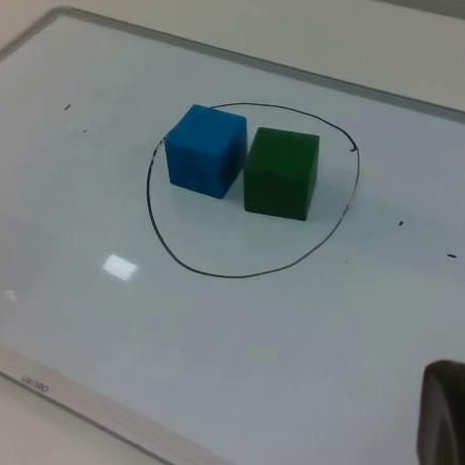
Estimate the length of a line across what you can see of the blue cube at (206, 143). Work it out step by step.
Real size ≈ 6.8 cm
Endpoints: (193, 189), (217, 109)
Size in pixels = √((217 - 193)² + (189 - 109)²) = 84 px
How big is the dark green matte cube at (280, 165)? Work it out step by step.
Real size ≈ 6.6 cm
Endpoints: (273, 215), (286, 132)
Size in pixels = √((286 - 273)² + (215 - 132)²) = 84 px
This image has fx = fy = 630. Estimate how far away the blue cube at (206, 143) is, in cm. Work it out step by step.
Depth = focal length · real size / size in pixels = 630 · 6.8 / 84 = 51.0 cm
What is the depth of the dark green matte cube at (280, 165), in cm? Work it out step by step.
Depth = focal length · real size / size in pixels = 630 · 6.6 / 84 = 49.5 cm
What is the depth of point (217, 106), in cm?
60.6
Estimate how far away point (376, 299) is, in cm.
45.1
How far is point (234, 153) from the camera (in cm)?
50.8
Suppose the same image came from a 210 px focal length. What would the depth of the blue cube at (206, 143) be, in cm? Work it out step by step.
Depth = focal length · real size / size in pixels = 210 · 6.8 / 84 = 17.0 cm
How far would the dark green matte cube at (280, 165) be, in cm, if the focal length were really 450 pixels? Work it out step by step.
Depth = focal length · real size / size in pixels = 450 · 6.6 / 84 = 35.4 cm
